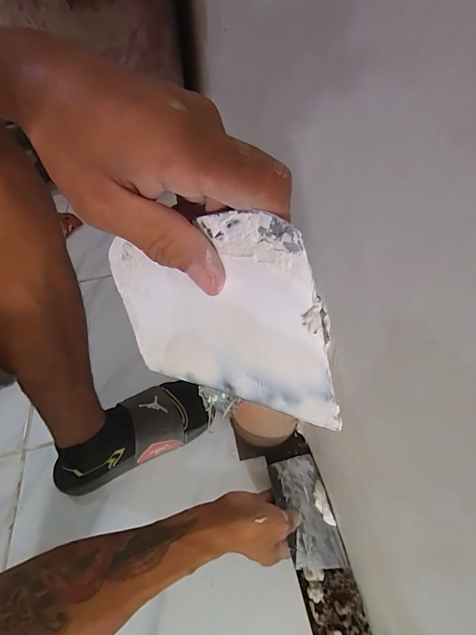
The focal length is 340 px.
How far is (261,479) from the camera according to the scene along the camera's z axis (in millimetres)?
532

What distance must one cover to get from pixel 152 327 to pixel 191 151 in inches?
4.93

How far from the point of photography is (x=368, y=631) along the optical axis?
17.08 inches

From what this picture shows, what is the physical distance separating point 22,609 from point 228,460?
0.34 meters

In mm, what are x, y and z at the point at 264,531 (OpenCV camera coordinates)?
(30, 241, 390)

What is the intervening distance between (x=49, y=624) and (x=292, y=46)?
575mm

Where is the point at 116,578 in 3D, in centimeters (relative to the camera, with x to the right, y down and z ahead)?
(-10.4, 22.2, 29.2)

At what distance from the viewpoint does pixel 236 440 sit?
1.846 feet

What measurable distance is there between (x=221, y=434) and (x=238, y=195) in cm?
51.0

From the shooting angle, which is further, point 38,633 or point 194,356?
point 38,633

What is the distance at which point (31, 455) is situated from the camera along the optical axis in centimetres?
56.7

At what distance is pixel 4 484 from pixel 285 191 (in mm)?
661

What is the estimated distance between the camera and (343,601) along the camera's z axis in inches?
17.83

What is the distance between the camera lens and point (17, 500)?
52.9 centimetres

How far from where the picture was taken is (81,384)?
404 mm

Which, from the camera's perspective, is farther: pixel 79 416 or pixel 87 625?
pixel 79 416

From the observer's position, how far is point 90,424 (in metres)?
0.44

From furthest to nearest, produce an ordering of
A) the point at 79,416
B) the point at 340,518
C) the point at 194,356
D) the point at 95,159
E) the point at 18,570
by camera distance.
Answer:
the point at 340,518 → the point at 79,416 → the point at 18,570 → the point at 194,356 → the point at 95,159

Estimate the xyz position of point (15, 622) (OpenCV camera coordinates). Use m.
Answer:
(-0.158, 0.216, 0.242)

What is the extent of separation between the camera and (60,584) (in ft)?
0.89

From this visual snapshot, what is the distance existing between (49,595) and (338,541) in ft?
1.18

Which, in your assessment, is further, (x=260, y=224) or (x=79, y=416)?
(x=79, y=416)

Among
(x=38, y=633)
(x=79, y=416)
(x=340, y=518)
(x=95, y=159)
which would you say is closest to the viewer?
(x=95, y=159)
